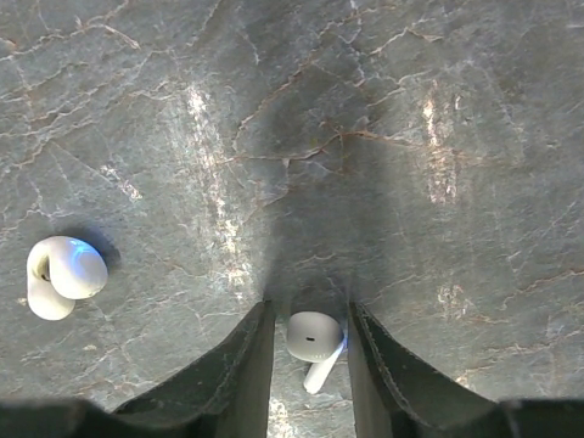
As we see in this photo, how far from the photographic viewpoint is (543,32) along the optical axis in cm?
11.8

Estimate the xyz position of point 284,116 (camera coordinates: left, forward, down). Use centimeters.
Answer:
(0.2, 13.1, -2.8)

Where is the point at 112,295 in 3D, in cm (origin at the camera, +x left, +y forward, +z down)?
(5.8, 15.5, 2.5)

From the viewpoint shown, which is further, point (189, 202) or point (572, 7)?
point (189, 202)

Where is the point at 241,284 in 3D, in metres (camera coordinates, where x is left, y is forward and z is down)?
(0.016, 0.150, 0.021)

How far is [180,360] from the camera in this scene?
16.2cm

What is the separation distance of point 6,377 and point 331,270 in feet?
0.408

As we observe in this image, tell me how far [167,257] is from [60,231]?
0.034m

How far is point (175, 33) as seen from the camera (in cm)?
12.7

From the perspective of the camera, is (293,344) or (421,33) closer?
(421,33)

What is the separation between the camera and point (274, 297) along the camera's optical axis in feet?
0.493

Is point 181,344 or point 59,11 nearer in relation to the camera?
point 59,11

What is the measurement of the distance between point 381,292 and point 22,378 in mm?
131

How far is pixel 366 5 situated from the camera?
0.120 metres

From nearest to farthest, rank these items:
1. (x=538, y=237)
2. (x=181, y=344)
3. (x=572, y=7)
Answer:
(x=572, y=7) → (x=538, y=237) → (x=181, y=344)

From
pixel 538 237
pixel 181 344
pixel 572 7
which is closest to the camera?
pixel 572 7

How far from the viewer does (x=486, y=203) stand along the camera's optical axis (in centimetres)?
13.4

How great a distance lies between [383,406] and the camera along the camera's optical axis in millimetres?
71

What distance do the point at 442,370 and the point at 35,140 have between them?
14.4 cm

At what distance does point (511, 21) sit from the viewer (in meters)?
0.118

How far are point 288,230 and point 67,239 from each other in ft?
0.216

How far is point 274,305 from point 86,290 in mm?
56

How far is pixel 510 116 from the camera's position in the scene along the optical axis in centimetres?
12.5
